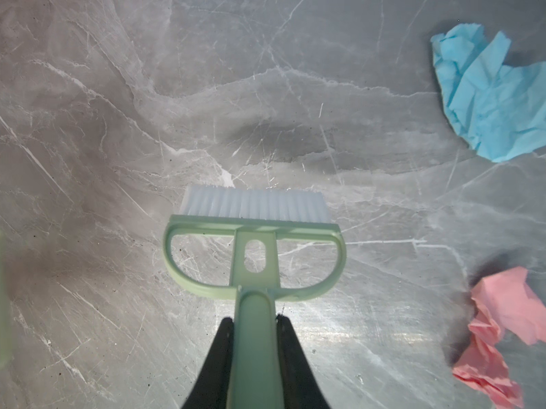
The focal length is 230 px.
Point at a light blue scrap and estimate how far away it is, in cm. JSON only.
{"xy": [499, 102], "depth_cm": 15.4}
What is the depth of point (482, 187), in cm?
16.5
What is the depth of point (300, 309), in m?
0.212
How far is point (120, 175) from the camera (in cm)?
27.9
